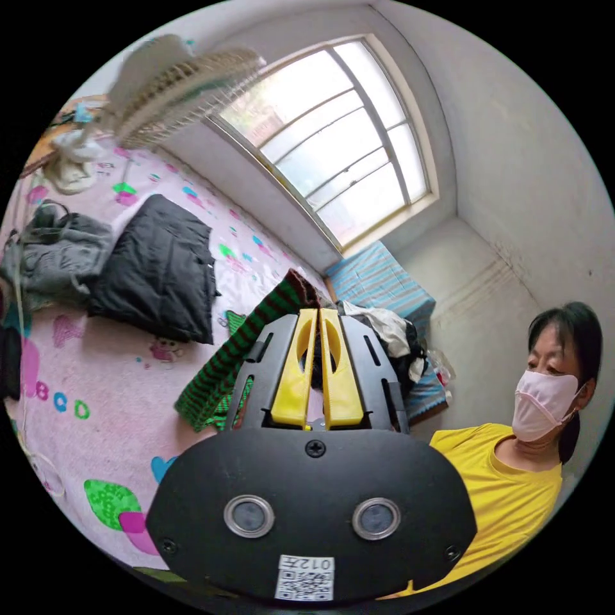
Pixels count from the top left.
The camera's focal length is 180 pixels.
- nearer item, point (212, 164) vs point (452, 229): point (212, 164)
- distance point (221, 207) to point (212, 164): 49 cm
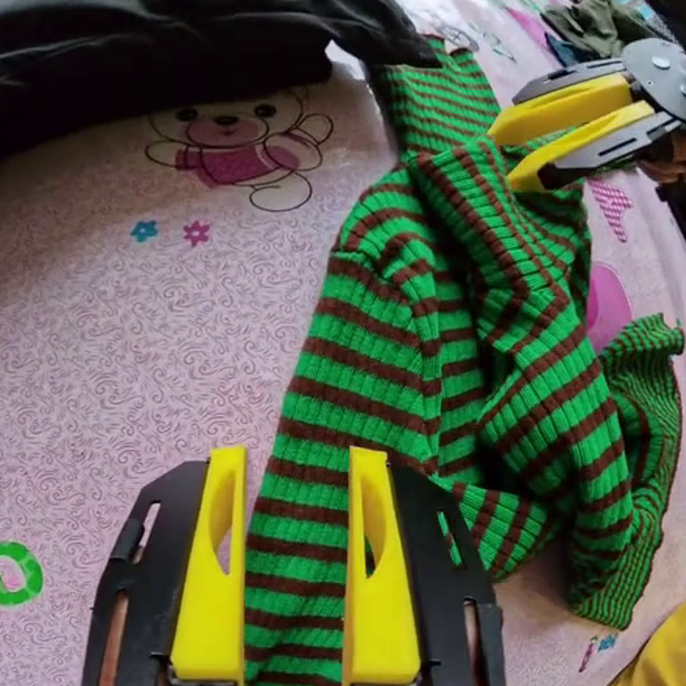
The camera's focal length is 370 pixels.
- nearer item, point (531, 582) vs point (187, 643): point (187, 643)
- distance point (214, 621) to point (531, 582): 27 cm
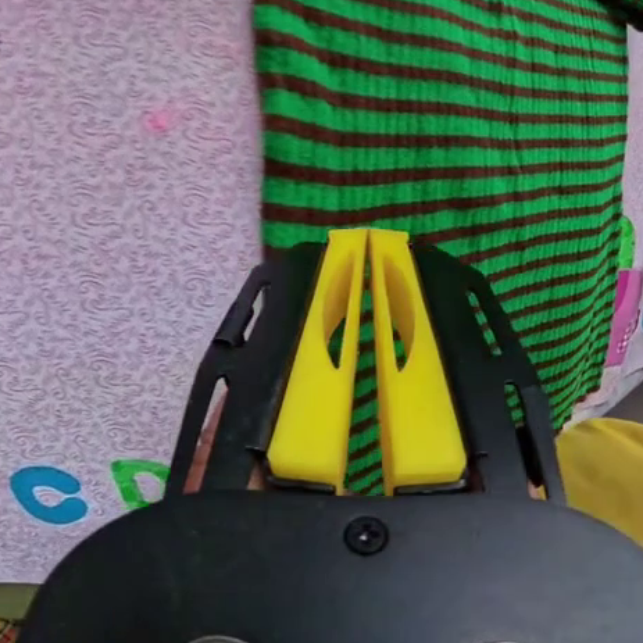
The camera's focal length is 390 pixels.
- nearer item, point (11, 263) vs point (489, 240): point (11, 263)
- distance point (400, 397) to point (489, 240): 18 cm
